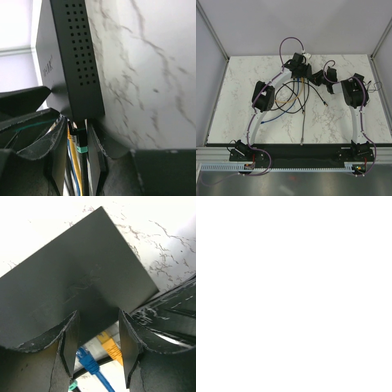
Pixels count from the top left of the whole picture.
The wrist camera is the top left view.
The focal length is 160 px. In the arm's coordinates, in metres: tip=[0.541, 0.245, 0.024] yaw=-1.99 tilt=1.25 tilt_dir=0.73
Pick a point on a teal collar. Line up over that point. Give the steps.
Teal collar: at (82, 150)
Going straight down, the gripper lands at: (77, 120)
Offset right in the image: about 0.015 m
Offset up in the image: about -0.023 m
Image right, in the arm's axes = (cos(yaw), sin(yaw)) = (cos(-1.99), sin(-1.99)) = (-0.407, -0.913)
Image up, in the arm's axes = (-sin(yaw), cos(yaw)) = (0.913, -0.407)
Move = offset right * image right + offset up * image up = 0.015 * (-0.407, -0.913) + (-0.023) * (0.913, -0.407) = (-0.027, -0.004) m
Goal = tip + move = (0.541, 0.245) + (-0.027, -0.004) = (0.514, 0.241) m
Length of the move = sqrt((-0.027)^2 + (-0.004)^2) = 0.027 m
Lined up before the move (within 0.02 m)? 0.027 >= 0.02, so no
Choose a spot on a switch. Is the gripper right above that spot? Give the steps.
Switch: at (76, 61)
Going straight down, the gripper lands at: (77, 120)
Offset right in the image: about 0.008 m
Offset up in the image: about 0.057 m
Image right, in the arm's axes = (cos(yaw), sin(yaw)) = (cos(-1.99), sin(-1.99)) = (-0.407, -0.913)
Image up, in the arm's axes = (-sin(yaw), cos(yaw)) = (0.913, -0.407)
Move = offset right * image right + offset up * image up = 0.008 * (-0.407, -0.913) + 0.057 * (0.913, -0.407) = (0.049, -0.031) m
Goal = tip + move = (0.541, 0.245) + (0.049, -0.031) = (0.590, 0.214) m
Length of the move = sqrt(0.049^2 + (-0.031)^2) = 0.058 m
Lined up (within 0.02 m)? 0.058 >= 0.02, so no
